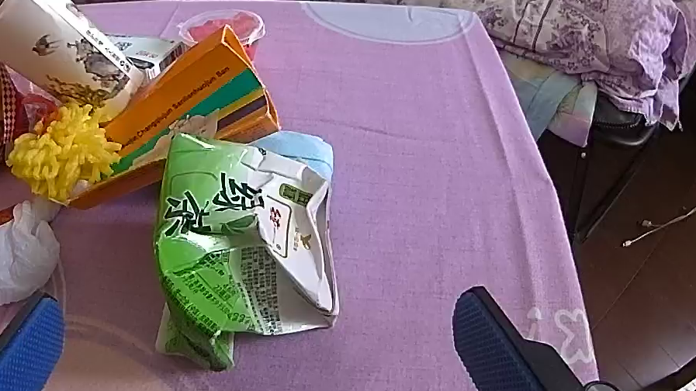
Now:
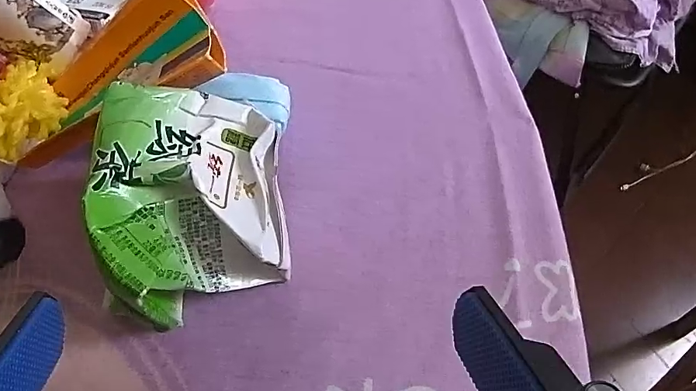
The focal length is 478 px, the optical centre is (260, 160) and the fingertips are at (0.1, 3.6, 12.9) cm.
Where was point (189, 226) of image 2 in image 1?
[249, 273]
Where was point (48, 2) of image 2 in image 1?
[107, 49]
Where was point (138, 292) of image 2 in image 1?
[212, 333]
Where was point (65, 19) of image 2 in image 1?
[122, 67]
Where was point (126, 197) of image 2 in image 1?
[195, 243]
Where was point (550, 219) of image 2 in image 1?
[567, 272]
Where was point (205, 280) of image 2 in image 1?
[262, 324]
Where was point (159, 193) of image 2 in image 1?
[225, 241]
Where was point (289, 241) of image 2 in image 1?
[337, 290]
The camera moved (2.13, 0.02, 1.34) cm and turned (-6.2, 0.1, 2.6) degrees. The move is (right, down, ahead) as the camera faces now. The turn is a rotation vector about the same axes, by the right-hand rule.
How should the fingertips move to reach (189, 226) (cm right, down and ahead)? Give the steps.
Same point in image 1: (249, 273)
Lens distortion: small
With the camera's turn undone = (249, 273) rotated by (6.2, -0.1, -2.6) degrees = (252, 220)
Shift in x = 252 - 189 = 63 px
Pixels from centre = 252 - 260 = -8 px
Depth = (focal length * move right - pixels from centre * move ahead) / shift = (478 * 2.13 - (-8) * 1.34) / 63 = (1018.14 - (-10.72)) / 63 = 1028.86 / 63 = 16.3 cm
Right of the camera = (x - centre x) * depth / focal length = (189 - 260) * 16.3 / 478 = -2.4 cm
Down from the camera = (y - centre y) * depth / focal length = (226 - 160) * 16.3 / 478 = 2.3 cm
Offset = (right, down, depth) - fingertips = (-2.4, 2.3, 16.3) - (0.1, 3.6, 12.9) = (-2.5, -1.3, 3.4) cm
Between the fingers? no
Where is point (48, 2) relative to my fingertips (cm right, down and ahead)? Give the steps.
Same point in image 1: (107, 49)
Lens distortion: too large to triangulate
Estimated depth ≈ 19.6 cm
Right of the camera ≈ -9.8 cm
Down from the camera ≈ -7.2 cm
Offset = (right, down, depth) - fingertips = (-9.8, -7.2, 19.6) - (0.1, 3.6, 12.9) = (-9.9, -10.8, 6.7) cm
Between the fingers? no
